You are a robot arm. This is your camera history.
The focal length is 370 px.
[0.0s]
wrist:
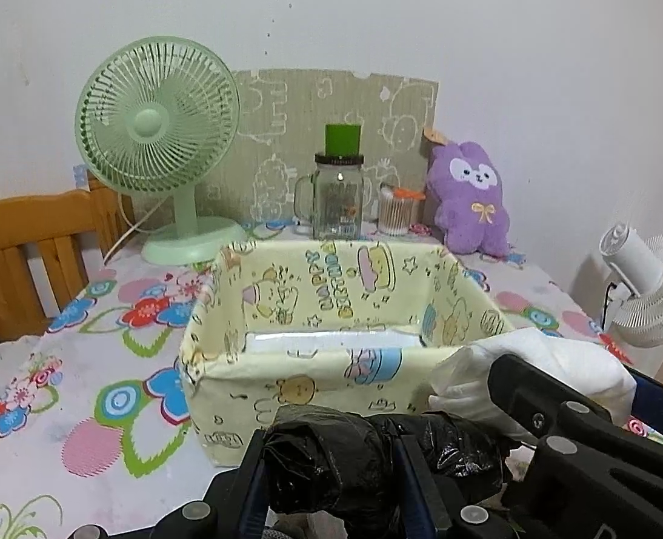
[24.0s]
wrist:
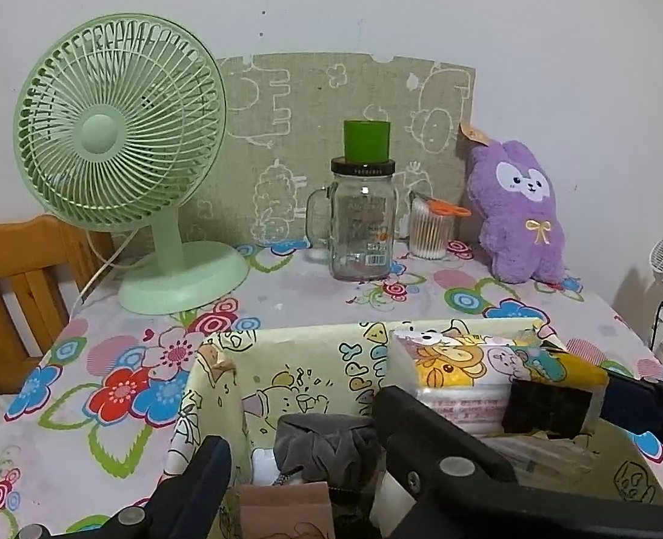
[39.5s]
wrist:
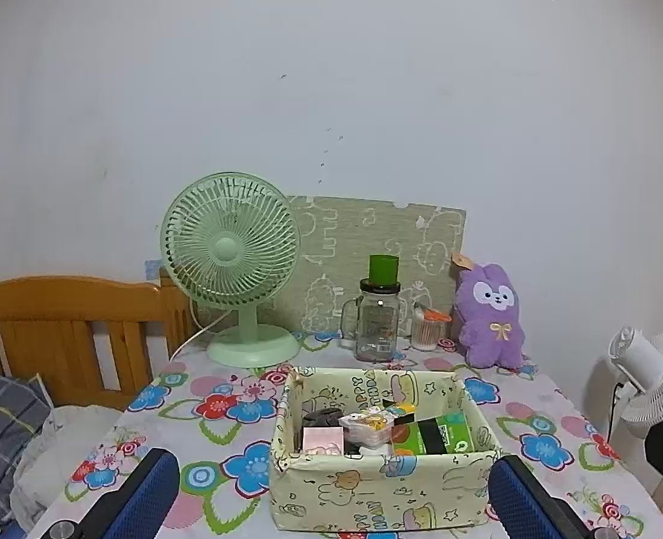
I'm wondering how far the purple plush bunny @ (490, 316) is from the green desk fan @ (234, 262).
46.8 cm
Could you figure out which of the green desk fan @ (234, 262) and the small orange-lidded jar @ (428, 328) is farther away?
The small orange-lidded jar
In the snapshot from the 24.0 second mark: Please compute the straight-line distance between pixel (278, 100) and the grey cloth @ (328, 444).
46.2 cm
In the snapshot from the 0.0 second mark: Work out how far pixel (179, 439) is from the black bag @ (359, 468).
20.2 cm
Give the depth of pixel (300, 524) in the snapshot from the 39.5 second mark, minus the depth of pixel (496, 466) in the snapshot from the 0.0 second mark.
15.7 cm
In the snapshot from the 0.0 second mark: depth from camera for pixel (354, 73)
59.7 cm
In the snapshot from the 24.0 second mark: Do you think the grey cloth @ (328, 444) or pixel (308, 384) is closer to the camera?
The grey cloth @ (328, 444)
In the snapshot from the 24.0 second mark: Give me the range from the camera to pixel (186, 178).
32.7 cm
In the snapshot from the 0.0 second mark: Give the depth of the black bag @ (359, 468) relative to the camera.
8.8 cm
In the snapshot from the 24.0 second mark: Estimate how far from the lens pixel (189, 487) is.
7.4 cm
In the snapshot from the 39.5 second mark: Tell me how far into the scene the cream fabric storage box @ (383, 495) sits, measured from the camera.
26.1 cm
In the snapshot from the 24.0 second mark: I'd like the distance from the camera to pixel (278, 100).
48.3 cm
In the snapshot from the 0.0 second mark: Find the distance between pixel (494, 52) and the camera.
58.3 cm
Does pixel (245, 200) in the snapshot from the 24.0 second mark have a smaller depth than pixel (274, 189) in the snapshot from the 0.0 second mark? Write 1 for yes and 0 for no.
1
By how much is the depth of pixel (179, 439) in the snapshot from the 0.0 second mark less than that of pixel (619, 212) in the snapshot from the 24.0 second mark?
35.1 cm
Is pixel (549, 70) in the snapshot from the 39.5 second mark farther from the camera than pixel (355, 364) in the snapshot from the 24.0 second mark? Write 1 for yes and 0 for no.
1
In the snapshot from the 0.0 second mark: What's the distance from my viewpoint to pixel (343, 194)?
54.4 cm
